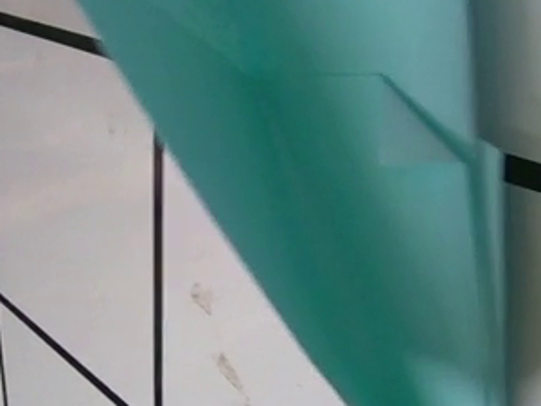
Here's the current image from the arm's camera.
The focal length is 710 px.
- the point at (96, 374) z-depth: 20.9 centimetres
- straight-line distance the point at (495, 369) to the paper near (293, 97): 5.4 centimetres
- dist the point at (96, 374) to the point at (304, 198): 11.5 centimetres
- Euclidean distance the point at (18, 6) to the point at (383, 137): 12.6 centimetres
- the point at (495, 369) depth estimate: 10.7 centimetres
